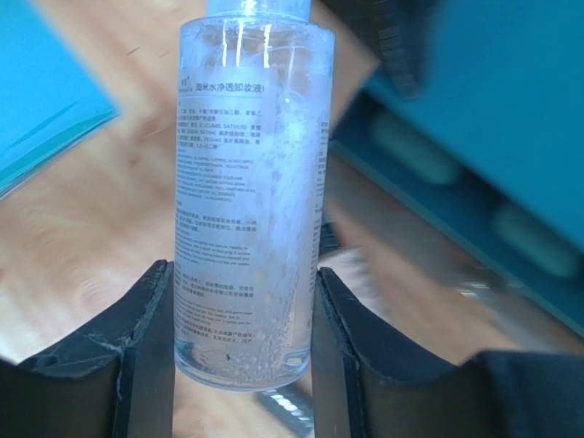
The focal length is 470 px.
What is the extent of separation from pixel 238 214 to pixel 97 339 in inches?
1.67

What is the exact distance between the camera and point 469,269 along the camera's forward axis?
410 millimetres

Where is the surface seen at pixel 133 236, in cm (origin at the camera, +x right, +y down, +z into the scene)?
(-12.9, 1.4, 37.0)

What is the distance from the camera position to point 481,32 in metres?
0.281

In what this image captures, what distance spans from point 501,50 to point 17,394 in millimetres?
302

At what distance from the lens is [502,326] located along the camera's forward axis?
41.5cm

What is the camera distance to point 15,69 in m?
0.376

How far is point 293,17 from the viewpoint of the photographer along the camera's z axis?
110 millimetres

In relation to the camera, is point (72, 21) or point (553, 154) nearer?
point (553, 154)

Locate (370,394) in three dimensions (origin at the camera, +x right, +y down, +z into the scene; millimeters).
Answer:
(11, 24, 65)

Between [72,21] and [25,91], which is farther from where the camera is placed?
[72,21]

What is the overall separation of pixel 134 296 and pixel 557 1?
0.301 metres

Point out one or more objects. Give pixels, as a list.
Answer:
- clear cylindrical bottle (255,181)

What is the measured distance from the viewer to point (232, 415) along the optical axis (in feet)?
1.162

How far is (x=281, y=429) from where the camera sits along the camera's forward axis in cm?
35.9

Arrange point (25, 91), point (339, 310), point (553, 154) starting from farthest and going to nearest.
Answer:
point (25, 91) → point (553, 154) → point (339, 310)

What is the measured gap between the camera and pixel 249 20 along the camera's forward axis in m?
0.104

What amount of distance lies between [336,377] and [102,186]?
33.4cm
